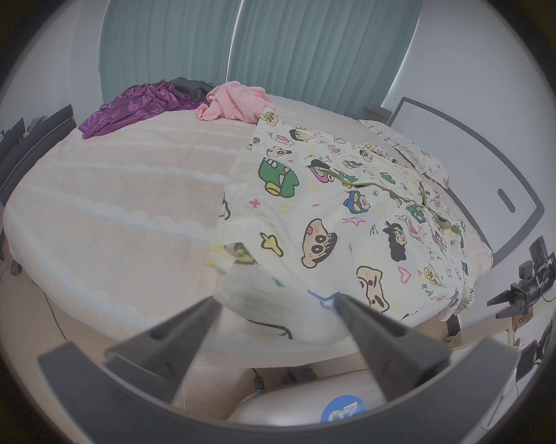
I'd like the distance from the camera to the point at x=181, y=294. approx. 8.3 centimetres
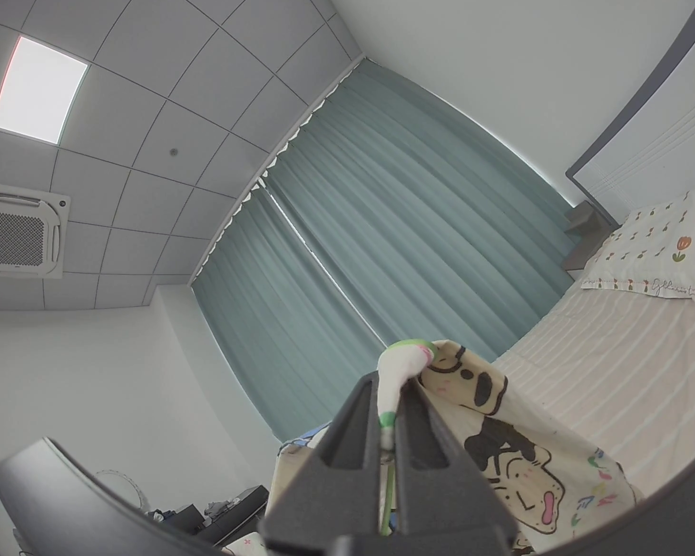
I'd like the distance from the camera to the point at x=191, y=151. approx. 170.5 centimetres
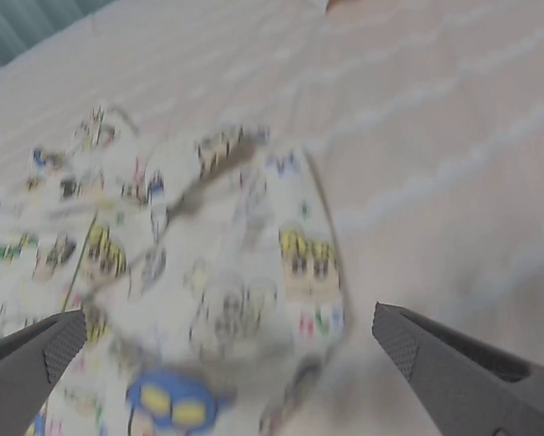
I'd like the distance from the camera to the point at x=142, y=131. approx. 30.8 centimetres
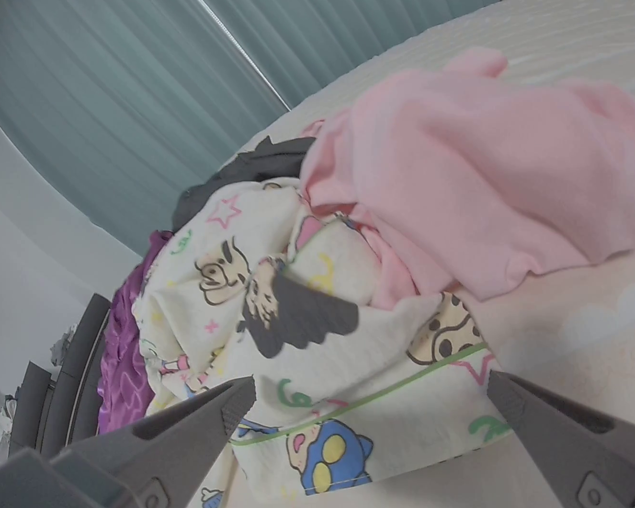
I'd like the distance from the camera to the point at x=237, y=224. approx. 14.9 centimetres
